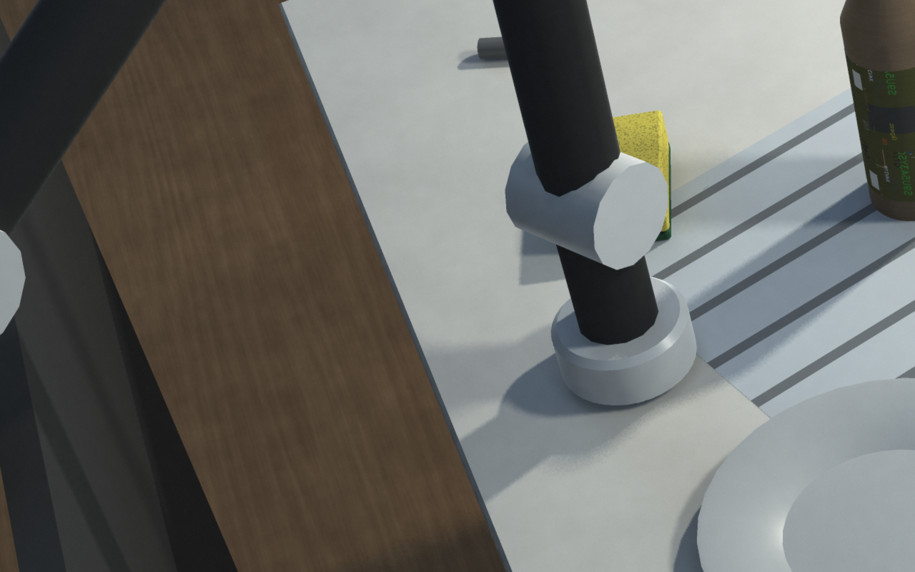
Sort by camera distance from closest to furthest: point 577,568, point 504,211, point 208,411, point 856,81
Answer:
point 577,568, point 856,81, point 504,211, point 208,411

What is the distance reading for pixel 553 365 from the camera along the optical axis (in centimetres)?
146.9

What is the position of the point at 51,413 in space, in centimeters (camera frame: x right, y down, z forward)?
(-19.9, 6.3, 125.3)

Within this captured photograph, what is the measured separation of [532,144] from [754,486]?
0.21m

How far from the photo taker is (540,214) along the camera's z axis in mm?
1365

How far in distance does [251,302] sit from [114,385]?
1076 millimetres

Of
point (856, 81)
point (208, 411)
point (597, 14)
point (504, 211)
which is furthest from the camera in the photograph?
point (208, 411)

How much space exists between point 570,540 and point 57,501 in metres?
0.32

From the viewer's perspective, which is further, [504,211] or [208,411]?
[208,411]

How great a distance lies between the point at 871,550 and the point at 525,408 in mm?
235

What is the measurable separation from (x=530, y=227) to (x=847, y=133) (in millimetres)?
278

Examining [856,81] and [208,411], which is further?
[208,411]

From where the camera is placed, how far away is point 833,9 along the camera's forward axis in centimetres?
166.3

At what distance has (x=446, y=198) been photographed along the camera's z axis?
5.282 feet

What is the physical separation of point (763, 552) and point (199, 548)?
638 mm

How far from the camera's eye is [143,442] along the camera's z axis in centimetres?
170.1

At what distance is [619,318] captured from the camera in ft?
4.61

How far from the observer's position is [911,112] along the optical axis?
1.44 metres

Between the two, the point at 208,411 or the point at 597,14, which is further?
the point at 208,411

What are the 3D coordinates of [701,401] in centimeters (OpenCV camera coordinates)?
(13.5, 6.4, 141.8)

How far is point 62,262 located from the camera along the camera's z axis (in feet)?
5.22

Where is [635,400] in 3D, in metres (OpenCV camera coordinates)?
(0.099, 0.063, 1.421)

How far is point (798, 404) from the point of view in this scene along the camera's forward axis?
4.514ft
